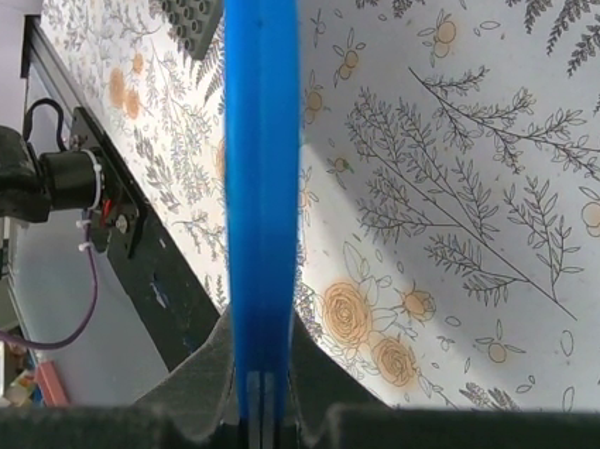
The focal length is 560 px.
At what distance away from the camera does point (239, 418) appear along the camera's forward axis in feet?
0.247

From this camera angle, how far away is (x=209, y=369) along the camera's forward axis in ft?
0.306

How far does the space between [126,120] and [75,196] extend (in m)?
0.098

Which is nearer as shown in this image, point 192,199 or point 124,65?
point 192,199

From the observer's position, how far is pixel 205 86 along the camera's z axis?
422 mm

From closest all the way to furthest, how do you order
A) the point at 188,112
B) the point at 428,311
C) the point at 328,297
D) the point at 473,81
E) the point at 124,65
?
the point at 473,81 < the point at 428,311 < the point at 328,297 < the point at 188,112 < the point at 124,65

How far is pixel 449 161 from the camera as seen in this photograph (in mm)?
266

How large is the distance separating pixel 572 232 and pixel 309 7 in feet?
0.635

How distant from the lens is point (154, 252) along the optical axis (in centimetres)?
52.3

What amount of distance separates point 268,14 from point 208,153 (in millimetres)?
373

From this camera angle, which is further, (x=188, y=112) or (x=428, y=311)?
(x=188, y=112)

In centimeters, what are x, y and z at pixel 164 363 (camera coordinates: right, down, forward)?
(-13.3, 13.6, 53.3)

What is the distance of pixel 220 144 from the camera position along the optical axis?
16.34 inches

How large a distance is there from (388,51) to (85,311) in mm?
571

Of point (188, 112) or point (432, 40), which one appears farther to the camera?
point (188, 112)

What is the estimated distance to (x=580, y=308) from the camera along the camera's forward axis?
0.745 ft

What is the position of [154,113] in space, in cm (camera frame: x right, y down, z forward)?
(-13.0, -9.9, 49.0)

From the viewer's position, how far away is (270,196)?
0.064 metres

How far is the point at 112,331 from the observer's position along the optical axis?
0.639 metres

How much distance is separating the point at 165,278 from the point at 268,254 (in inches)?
18.18

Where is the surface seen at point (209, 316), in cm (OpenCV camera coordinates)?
(-7.5, 7.7, 45.6)

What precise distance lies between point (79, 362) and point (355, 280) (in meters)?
0.576

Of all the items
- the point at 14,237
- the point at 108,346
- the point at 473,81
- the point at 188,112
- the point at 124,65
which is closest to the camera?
the point at 473,81
